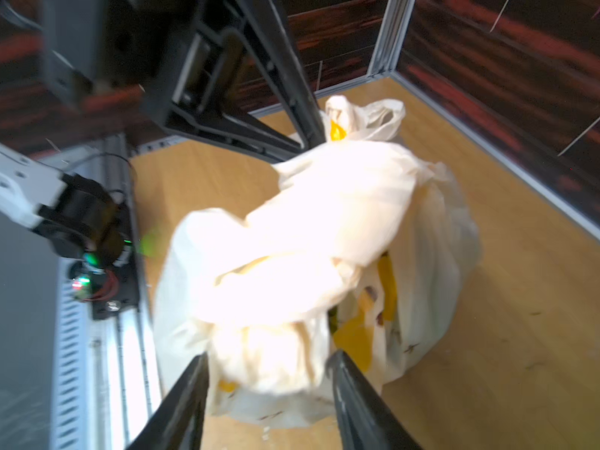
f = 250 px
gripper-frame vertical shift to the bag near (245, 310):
Up 22 mm
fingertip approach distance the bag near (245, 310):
6 mm
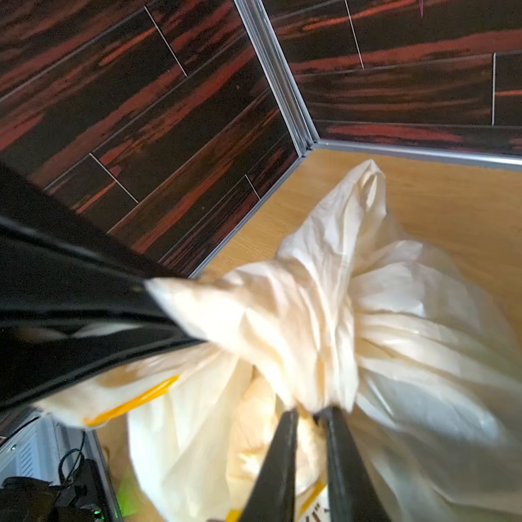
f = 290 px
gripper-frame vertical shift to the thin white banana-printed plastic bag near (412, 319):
Up 15 mm
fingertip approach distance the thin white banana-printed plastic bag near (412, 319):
34 mm
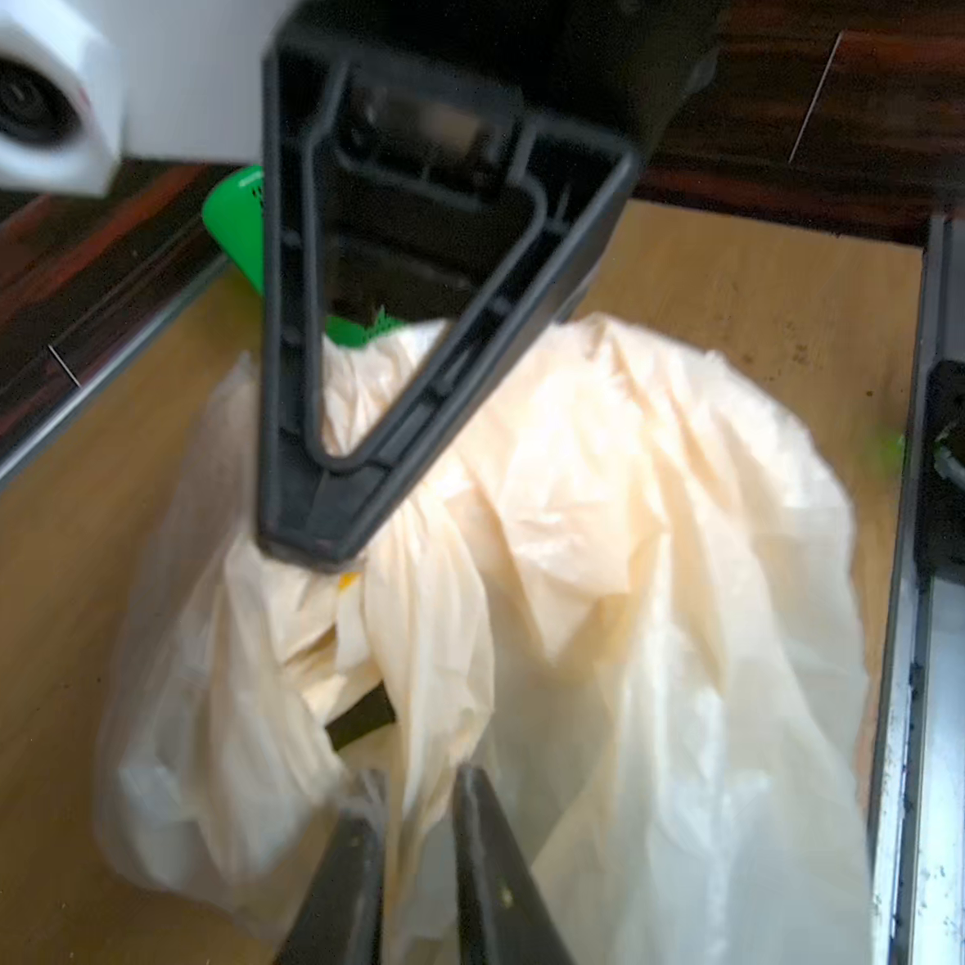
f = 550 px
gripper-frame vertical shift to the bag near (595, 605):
Up 30 mm
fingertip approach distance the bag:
10 mm
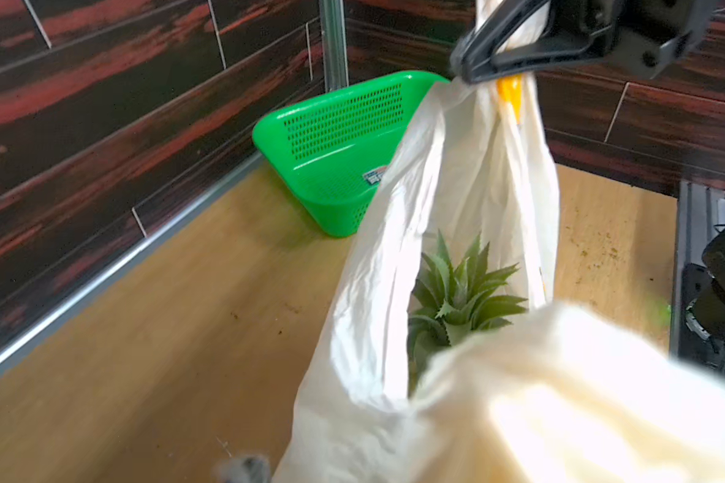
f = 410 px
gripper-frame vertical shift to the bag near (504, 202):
Up 8 mm
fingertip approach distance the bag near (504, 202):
137 mm
